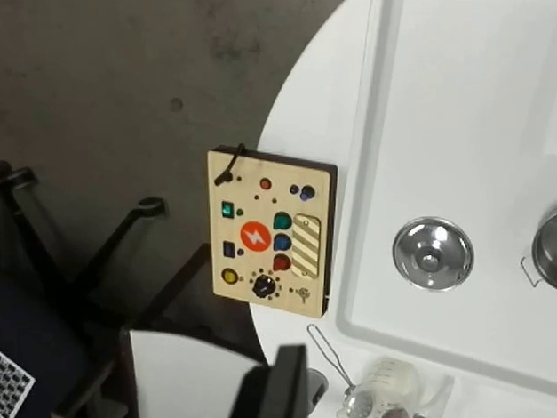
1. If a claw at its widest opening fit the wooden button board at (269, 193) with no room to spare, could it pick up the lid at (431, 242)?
yes
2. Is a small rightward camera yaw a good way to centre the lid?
yes
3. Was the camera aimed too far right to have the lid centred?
no
